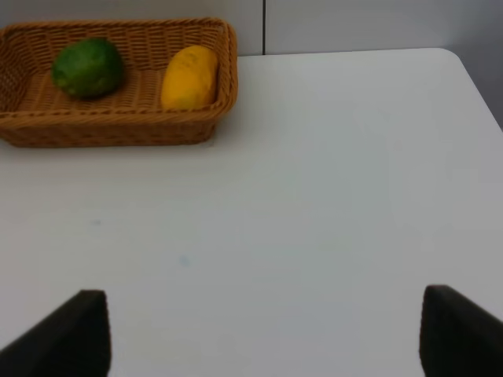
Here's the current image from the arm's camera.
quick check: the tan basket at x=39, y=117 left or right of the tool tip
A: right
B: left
B
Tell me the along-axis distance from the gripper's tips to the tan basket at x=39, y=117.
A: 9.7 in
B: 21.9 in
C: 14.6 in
C
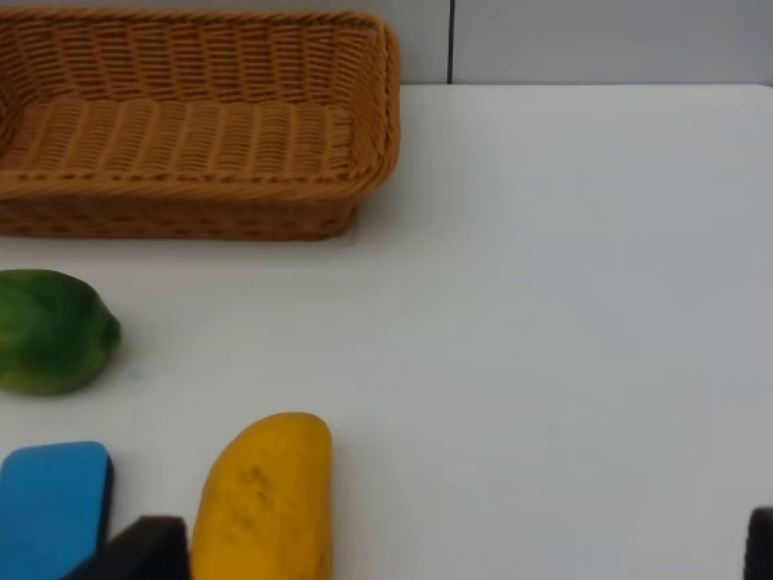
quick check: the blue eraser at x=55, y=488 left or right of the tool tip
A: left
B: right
A
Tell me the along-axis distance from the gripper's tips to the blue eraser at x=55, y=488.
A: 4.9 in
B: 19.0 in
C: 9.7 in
C
